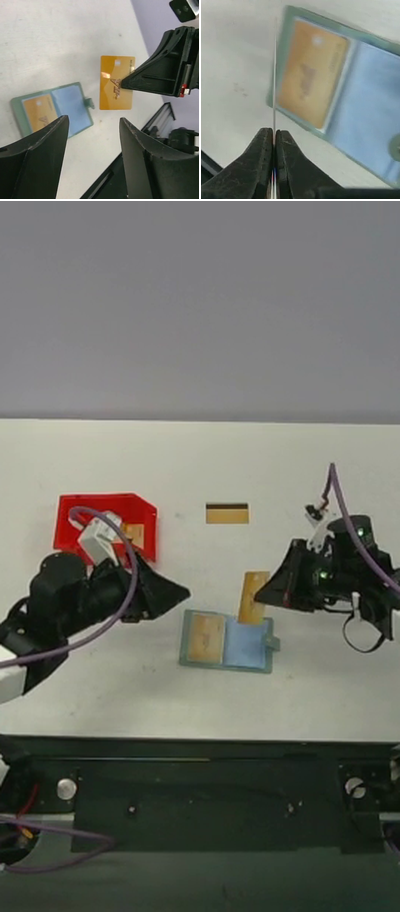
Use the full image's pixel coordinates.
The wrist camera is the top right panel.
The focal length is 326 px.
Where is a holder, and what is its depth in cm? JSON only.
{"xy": [389, 103], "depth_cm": 24.4}
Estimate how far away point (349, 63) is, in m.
0.264
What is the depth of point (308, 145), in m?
0.315
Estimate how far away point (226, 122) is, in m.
0.402
